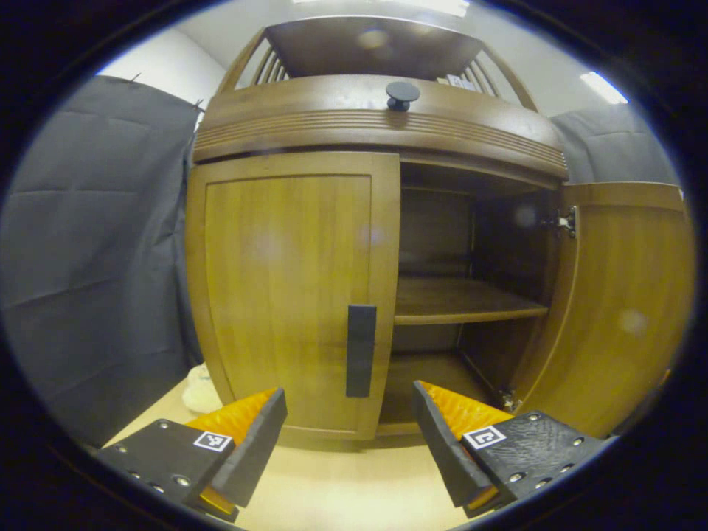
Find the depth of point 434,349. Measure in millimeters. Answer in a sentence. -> Relative to the camera, point 434,349 sits at a depth of 698 millimeters.
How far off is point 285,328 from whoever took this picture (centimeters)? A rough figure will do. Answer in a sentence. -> Point 285,328 sits 28 centimeters from the camera.
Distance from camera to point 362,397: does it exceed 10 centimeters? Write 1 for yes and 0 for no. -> 1
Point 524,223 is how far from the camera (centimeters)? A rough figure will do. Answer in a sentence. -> The z-distance from the camera to point 524,223 is 40 centimeters.
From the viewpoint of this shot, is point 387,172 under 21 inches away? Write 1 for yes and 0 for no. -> 1
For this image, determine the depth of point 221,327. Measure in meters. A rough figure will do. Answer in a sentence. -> Point 221,327 has a depth from the camera of 0.28 meters.
